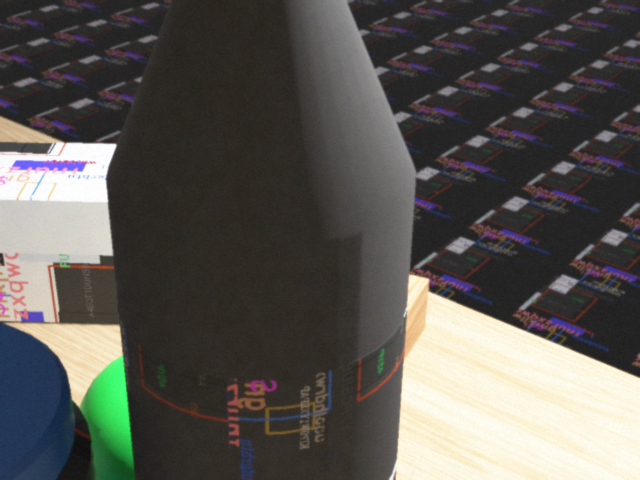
Check whether the distance from the camera to pixel (72,91) is below 1100 mm. True or false?

false

Distance of pixel (286,291) relative to pixel (82,152) in millimetres?

~325 mm

whats closer to the camera pixel (598,252) or pixel (167,90)

pixel (167,90)

Which is closer to where the photo was taken from, pixel (82,152) or pixel (286,291)?

pixel (286,291)

In this photo, does pixel (94,318) lie less than 220 mm from the point the shot was taken from? True or false?

false

Under 200 mm from the camera, pixel (107,458)? True or false?

false

For the log: distance between pixel (72,91) and pixel (94,318) in millimetres?

~1953 mm

